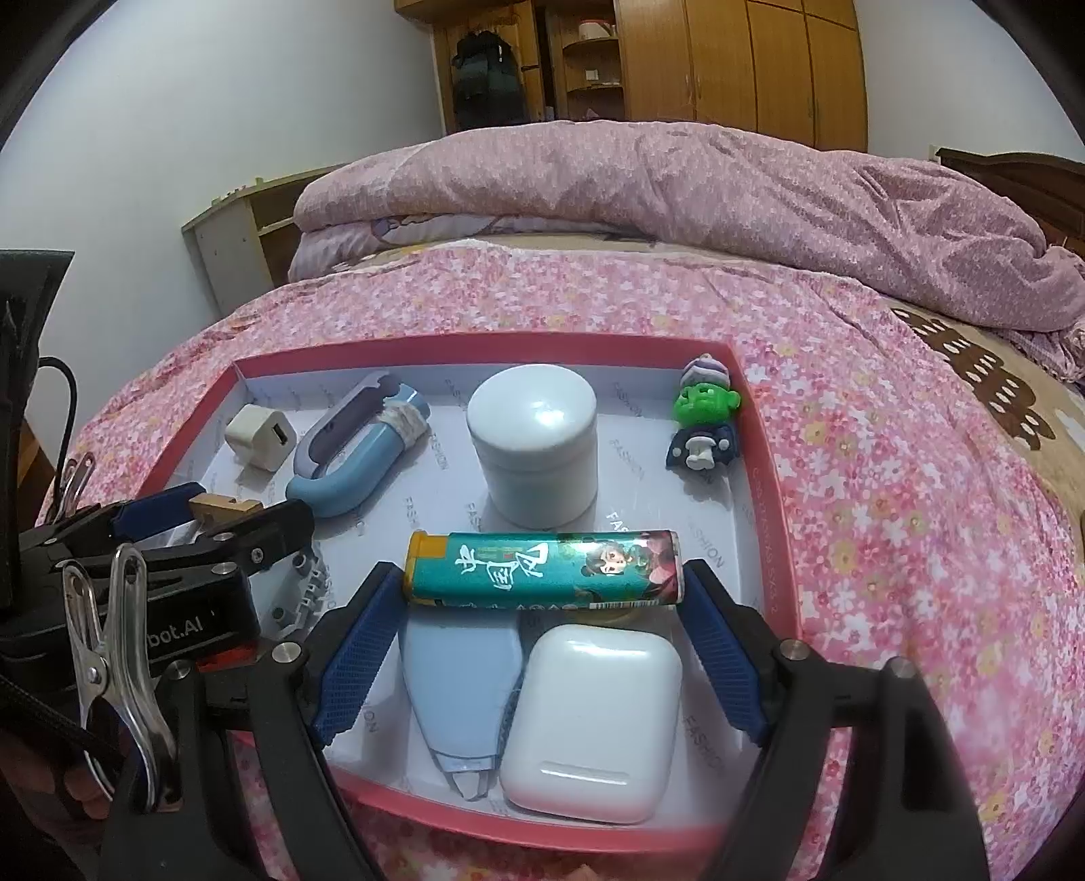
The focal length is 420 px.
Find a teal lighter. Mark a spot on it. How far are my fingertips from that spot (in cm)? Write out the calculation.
Where the fingertips would meet: pixel (547, 571), depth ≈ 12.9 cm
Teal lighter: pixel (543, 566), depth ≈ 11.3 cm
Forward = object depth - fingertip depth = 11.3 - 12.9 = -1.6 cm
Right of the fingertips ≈ -0.1 cm
Down from the fingertips ≈ -0.6 cm
Total distance = sqrt(forward^2 + right^2 + down^2) = sqrt((-1.6)^2 + (-0.1)^2 + (-0.6)^2) = 1.7 cm
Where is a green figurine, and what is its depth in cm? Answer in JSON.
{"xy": [706, 421], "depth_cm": 14.7}
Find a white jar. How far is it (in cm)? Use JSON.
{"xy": [536, 441], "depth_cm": 11.8}
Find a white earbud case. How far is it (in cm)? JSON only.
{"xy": [597, 719], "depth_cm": 8.7}
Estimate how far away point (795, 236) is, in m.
0.422
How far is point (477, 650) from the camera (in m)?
0.108
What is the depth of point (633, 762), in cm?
7.8
